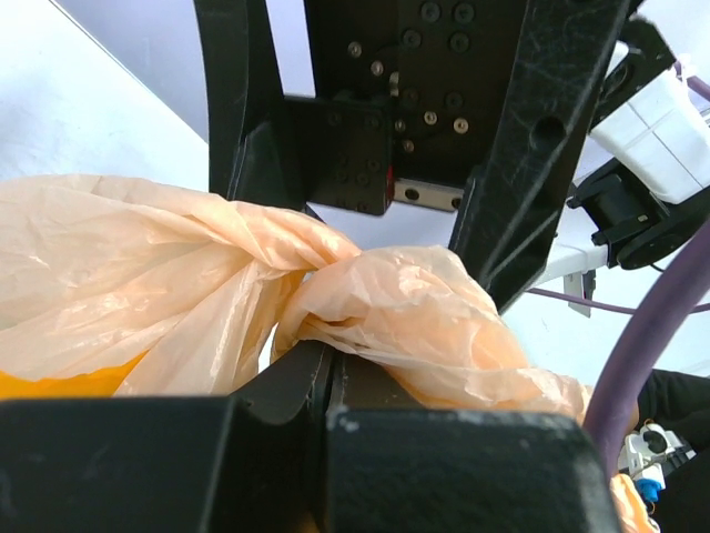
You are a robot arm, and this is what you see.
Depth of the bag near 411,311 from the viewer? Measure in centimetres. 9.8
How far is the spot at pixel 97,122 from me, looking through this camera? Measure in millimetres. 400
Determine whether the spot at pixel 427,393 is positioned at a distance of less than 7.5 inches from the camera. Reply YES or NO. YES
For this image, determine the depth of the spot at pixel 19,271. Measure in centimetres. 11.4
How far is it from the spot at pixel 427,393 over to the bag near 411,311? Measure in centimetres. 1.8
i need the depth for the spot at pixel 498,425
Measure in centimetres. 3.2
